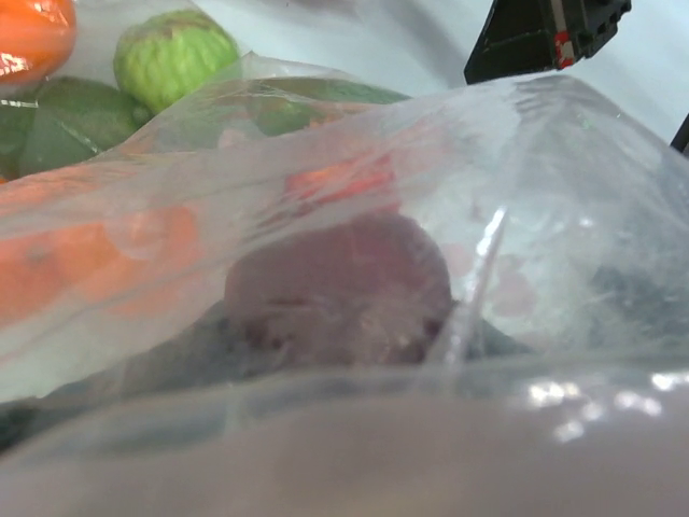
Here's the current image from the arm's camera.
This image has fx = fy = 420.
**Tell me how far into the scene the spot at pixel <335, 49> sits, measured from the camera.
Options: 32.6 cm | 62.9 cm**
32.6 cm

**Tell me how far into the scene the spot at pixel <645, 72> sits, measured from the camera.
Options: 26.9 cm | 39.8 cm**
39.8 cm

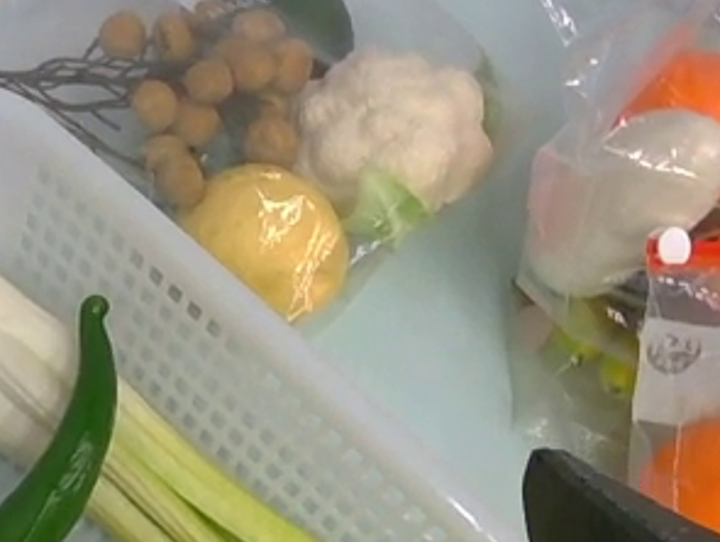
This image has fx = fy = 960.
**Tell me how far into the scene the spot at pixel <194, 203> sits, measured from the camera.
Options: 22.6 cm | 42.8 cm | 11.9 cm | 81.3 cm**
42.8 cm

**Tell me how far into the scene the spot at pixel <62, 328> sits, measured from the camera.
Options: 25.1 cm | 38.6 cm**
38.6 cm

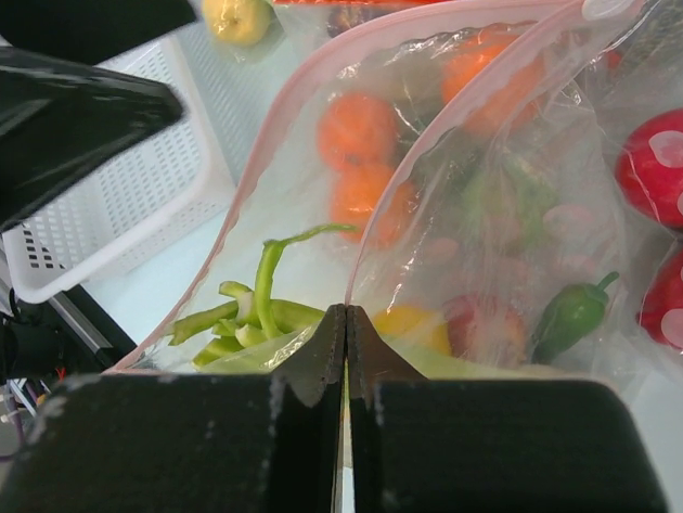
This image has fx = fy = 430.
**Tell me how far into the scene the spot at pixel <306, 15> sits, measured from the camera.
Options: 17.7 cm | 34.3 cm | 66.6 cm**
34.3 cm

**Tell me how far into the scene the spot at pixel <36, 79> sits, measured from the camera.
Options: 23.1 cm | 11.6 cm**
11.6 cm

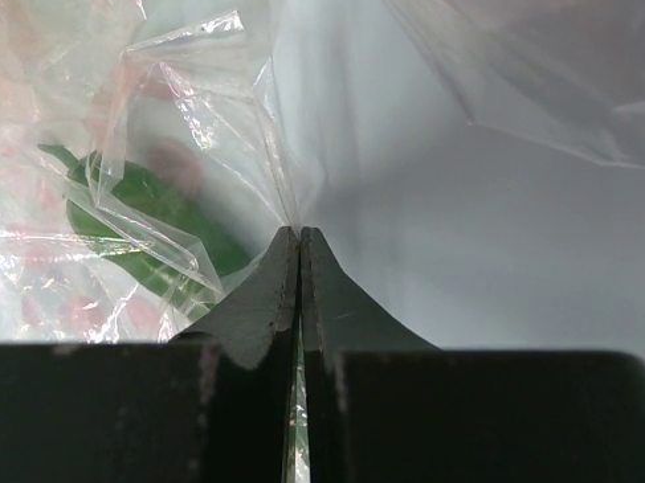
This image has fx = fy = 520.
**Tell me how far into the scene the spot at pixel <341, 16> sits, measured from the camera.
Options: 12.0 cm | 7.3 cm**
12.0 cm

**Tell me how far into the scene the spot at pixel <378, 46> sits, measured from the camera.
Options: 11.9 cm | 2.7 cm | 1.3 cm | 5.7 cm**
11.9 cm

